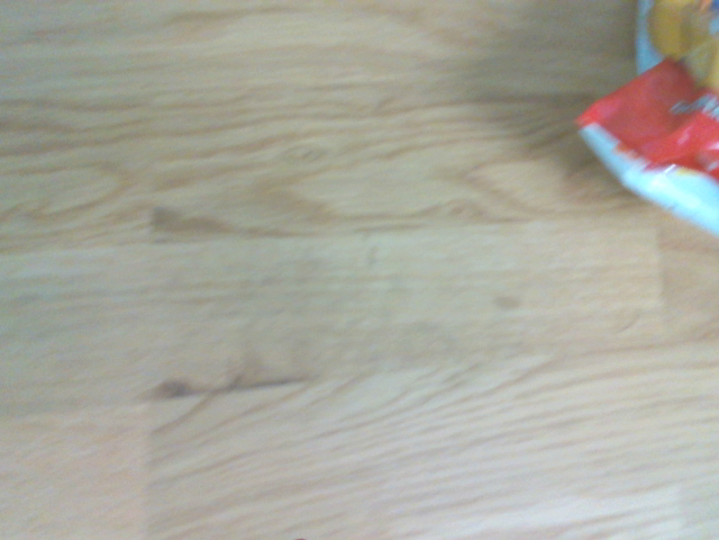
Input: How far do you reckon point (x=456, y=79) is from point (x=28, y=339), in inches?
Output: 7.4
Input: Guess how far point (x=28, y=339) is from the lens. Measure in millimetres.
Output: 238
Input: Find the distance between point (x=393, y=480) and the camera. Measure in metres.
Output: 0.258
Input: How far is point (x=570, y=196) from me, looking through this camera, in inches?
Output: 11.3
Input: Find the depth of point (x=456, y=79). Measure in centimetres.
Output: 27.7
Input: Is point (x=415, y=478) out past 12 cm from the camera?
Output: Yep
